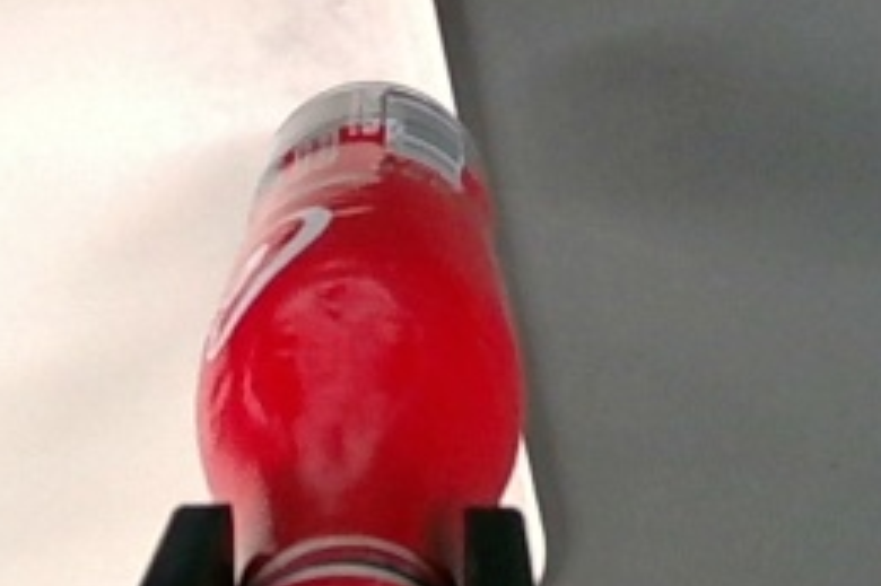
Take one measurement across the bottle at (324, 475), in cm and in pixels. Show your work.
Real size ~ 4.1 cm
Opposite edges: (208, 475), (506, 475)
Size in the image = 506 - 208 = 298 px
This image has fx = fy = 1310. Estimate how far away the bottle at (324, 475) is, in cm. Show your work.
Distance = focal length * real size / size in the image = 1310 * 4.1 / 298 = 18.0 cm
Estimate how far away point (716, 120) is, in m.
0.40
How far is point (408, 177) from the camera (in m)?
0.23
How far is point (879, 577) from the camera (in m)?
0.42
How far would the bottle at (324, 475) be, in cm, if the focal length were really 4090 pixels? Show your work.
Distance = focal length * real size / size in the image = 4090 * 4.1 / 298 = 56.3 cm
